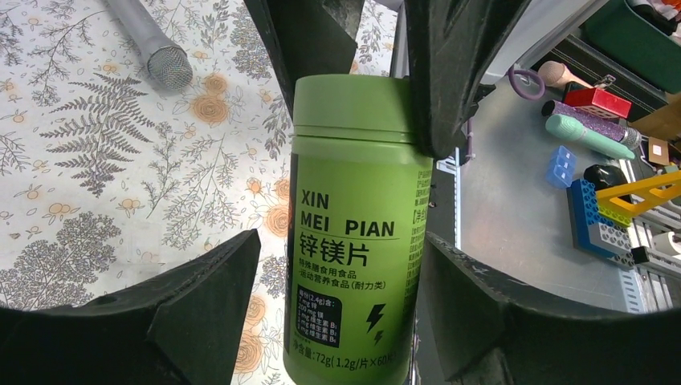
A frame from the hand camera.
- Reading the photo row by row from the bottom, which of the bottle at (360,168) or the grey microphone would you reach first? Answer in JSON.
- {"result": "the bottle"}
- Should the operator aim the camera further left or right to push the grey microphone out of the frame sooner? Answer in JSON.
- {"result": "right"}
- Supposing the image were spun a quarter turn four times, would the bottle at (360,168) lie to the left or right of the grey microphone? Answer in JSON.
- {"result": "right"}
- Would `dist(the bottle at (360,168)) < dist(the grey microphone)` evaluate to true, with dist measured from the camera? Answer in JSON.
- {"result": "yes"}
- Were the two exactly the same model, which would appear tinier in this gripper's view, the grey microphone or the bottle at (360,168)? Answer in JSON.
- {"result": "the grey microphone"}
